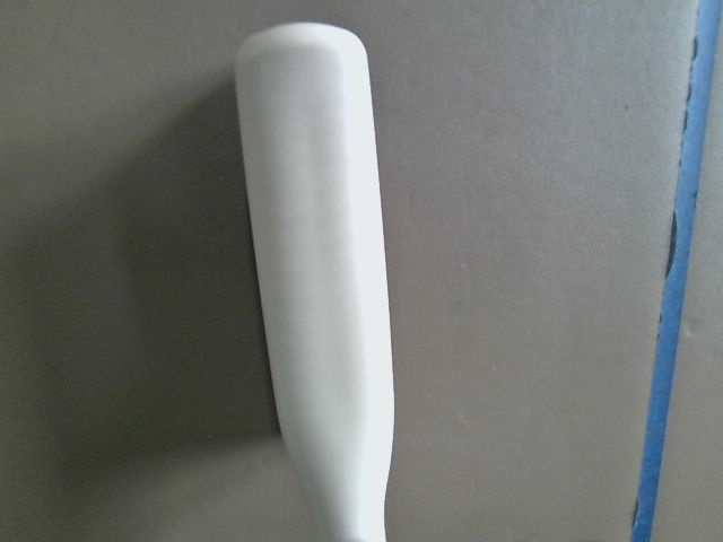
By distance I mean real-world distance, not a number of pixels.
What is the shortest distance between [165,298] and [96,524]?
10.6cm

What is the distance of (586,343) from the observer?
0.761ft

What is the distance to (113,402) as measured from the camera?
218 mm

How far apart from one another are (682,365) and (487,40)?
16.9 cm

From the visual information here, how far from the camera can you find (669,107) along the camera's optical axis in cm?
21.8

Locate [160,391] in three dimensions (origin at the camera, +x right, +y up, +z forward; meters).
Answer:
(-0.085, -0.051, 0.219)

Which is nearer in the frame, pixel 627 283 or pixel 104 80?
pixel 104 80

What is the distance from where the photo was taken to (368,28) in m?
0.200

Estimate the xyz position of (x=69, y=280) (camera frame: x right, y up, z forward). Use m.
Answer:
(-0.117, -0.005, 0.208)

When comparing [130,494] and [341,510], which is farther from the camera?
[130,494]

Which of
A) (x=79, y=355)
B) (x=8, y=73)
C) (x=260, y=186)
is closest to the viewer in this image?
(x=260, y=186)

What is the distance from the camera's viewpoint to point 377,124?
0.680ft

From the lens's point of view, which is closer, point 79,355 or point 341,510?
point 341,510

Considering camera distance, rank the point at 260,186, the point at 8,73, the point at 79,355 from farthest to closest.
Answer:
the point at 79,355 → the point at 8,73 → the point at 260,186

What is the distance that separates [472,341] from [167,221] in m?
0.136

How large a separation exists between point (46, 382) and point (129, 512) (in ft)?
0.219

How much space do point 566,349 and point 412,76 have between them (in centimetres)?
13.5

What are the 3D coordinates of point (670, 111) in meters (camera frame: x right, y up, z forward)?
(0.129, 0.066, 0.218)

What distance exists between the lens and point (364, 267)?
0.165m

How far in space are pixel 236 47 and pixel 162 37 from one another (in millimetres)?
27

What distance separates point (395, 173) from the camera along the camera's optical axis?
8.31 inches

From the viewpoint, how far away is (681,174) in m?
0.223

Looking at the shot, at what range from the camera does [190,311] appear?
0.703 feet
